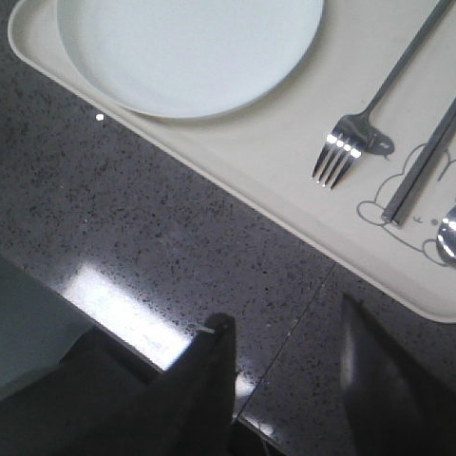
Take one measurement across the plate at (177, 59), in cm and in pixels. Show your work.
Physical size ≈ 15.7 cm
Edge pixels: (70, 58), (299, 58)
Size in pixels = 299 − 70 = 229 px
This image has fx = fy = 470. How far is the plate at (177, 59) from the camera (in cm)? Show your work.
Distance from the camera = focal length × physical size / size in pixels = 470 × 15.7 / 229 = 32.2 cm
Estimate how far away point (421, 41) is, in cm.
33.1
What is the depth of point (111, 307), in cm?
29.4
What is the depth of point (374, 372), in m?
0.08
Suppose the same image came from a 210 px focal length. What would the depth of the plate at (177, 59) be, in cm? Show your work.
Distance from the camera = focal length × physical size / size in pixels = 210 × 15.7 / 229 = 14.4 cm
